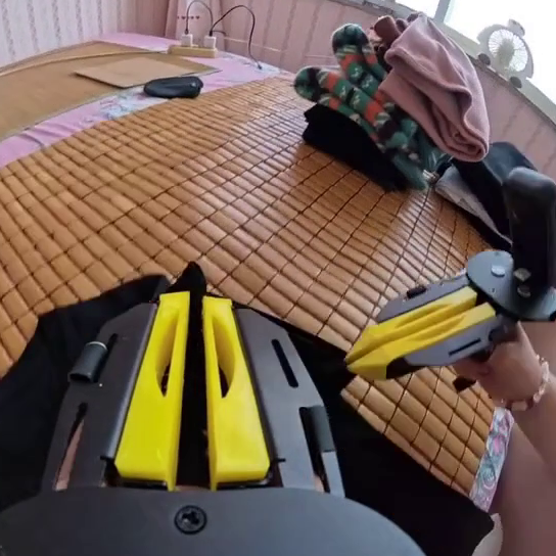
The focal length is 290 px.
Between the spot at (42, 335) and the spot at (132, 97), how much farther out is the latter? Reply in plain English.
33.0 centimeters more distance.

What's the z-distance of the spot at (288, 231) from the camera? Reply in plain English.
Looks like 37.0 centimeters.

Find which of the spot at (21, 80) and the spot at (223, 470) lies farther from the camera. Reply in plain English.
It's the spot at (21, 80).

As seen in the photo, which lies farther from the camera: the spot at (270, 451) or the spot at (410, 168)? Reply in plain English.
That's the spot at (410, 168).

